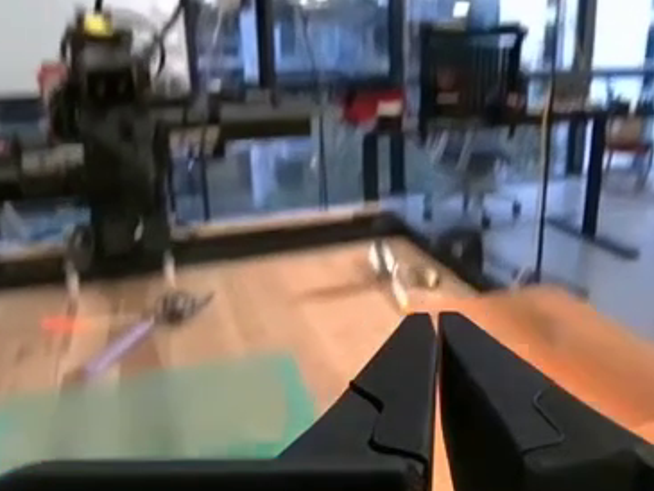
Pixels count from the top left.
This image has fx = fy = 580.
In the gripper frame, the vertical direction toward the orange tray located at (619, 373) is down.
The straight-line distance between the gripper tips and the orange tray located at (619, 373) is 14.2 inches.
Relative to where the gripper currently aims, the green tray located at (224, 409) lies 4.6 inches to the left and 7.4 inches down.
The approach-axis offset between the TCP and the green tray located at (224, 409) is 8.9 inches.
